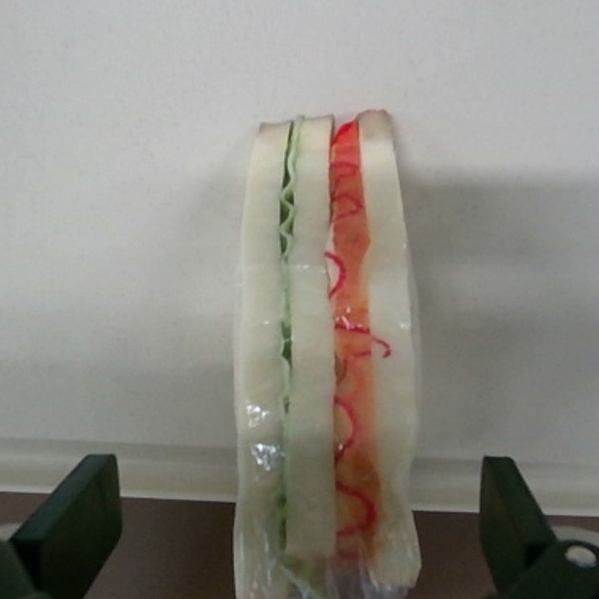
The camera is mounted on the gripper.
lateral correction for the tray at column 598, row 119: 0.10 m to the right
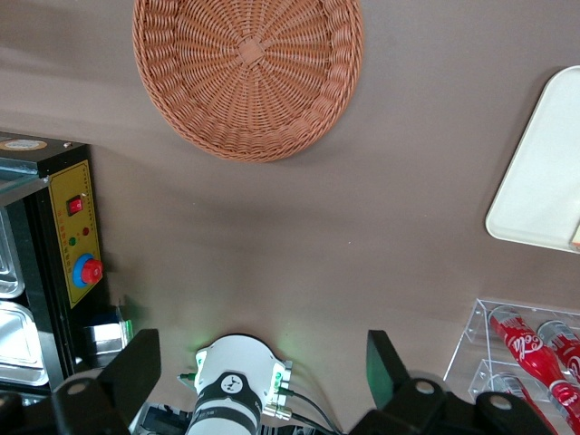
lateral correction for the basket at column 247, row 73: 0.05 m to the left
